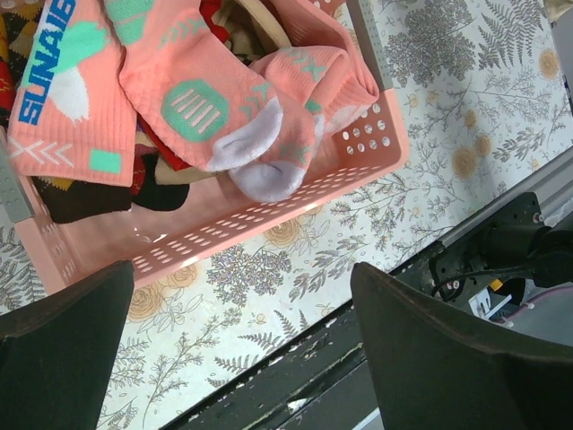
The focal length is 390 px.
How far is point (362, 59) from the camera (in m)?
0.311
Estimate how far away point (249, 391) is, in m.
0.369
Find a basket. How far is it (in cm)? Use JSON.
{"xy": [163, 240], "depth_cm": 32.9}
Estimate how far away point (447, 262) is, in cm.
44.9
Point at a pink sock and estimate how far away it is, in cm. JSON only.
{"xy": [73, 114], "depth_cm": 25.7}
